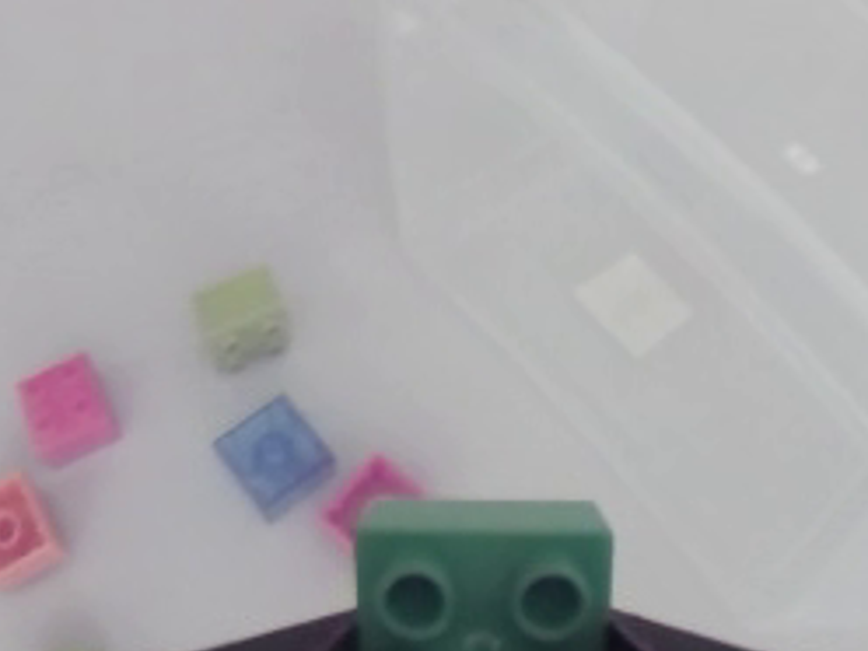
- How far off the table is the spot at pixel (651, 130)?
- It's 17.4 cm up.
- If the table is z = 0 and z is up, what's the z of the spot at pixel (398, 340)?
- It's 0.0 cm up.
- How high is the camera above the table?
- The camera is at 28.2 cm.
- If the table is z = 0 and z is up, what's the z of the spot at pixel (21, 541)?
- Its height is 1.7 cm.
